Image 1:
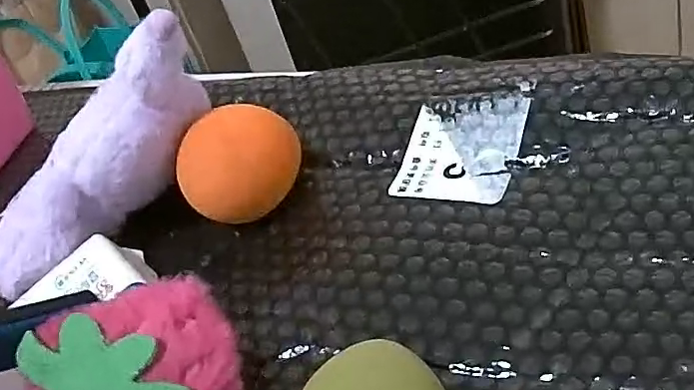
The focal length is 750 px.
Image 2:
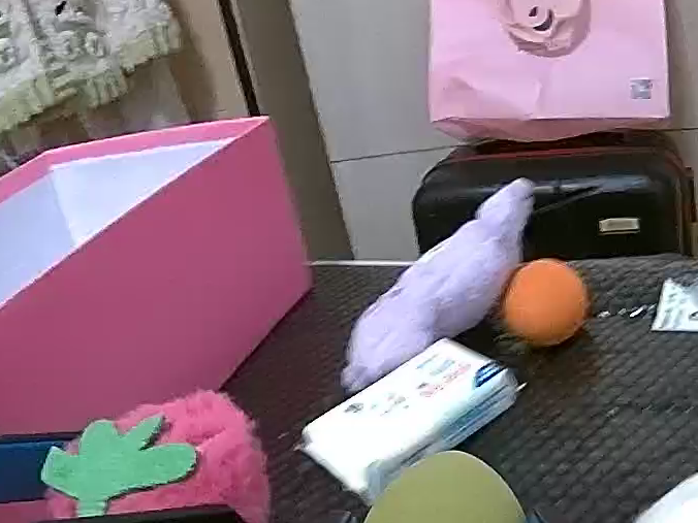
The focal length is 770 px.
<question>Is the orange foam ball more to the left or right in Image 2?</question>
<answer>right</answer>
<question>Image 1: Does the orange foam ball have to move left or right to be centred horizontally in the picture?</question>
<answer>right</answer>
